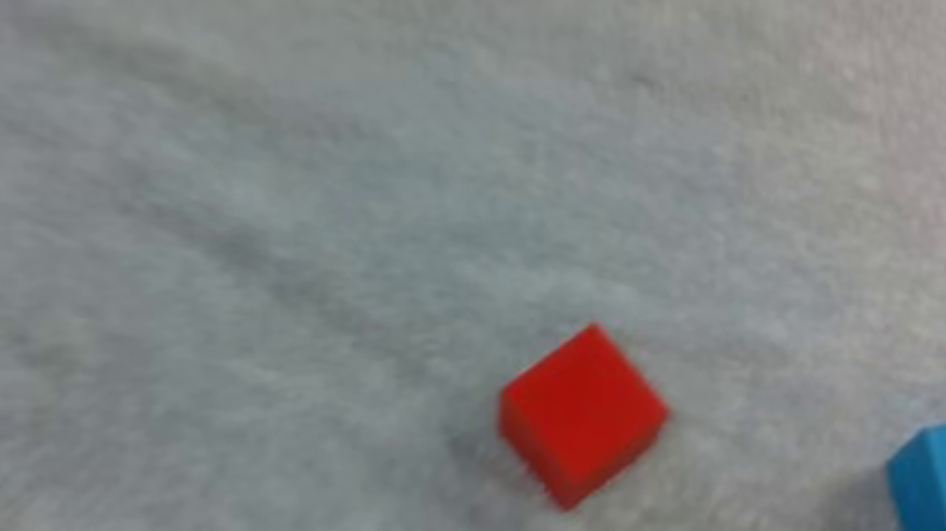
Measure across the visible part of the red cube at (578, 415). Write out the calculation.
Physical size: about 4.8 cm
Edges: (523, 460), (636, 370)
Size in the image = sqrt((636 - 523)^2 + (460 - 370)^2) = 144 px
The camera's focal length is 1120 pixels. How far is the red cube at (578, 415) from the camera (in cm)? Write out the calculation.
Depth = focal length * physical size / size in the image = 1120 * 4.8 / 144 = 37.3 cm
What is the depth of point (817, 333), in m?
0.402
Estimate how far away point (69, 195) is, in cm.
42.5
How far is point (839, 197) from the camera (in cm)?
42.0
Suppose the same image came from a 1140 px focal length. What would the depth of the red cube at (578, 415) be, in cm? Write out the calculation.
Depth = focal length * physical size / size in the image = 1140 * 4.8 / 144 = 38.0 cm
